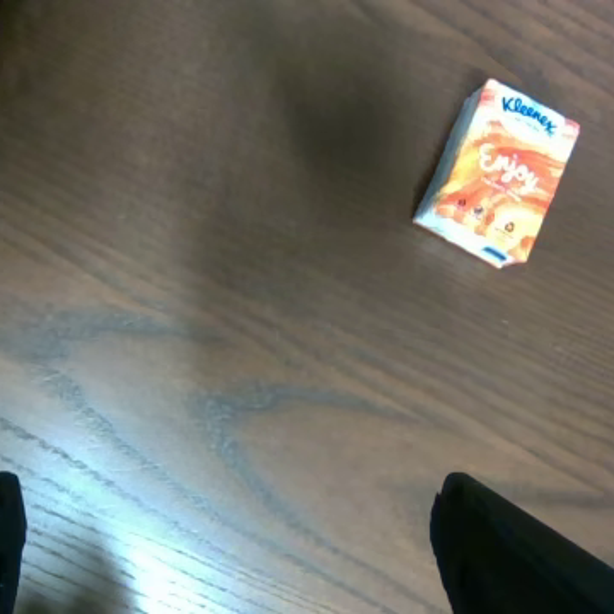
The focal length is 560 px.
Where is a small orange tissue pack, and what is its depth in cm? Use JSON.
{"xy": [488, 196], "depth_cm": 24.8}
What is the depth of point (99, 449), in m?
0.258
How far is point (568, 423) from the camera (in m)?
0.273
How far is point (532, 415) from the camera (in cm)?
27.2
